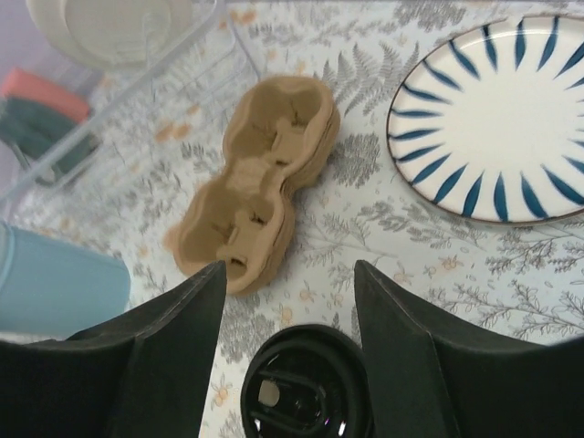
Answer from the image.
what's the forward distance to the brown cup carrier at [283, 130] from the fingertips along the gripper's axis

0.241 m forward.

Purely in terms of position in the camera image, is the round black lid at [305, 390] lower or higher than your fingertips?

The round black lid at [305, 390] is lower in the camera image.

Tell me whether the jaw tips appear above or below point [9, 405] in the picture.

In the picture, the jaw tips are above point [9, 405].

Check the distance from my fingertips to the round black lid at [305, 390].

About 0.093 m straight-line.

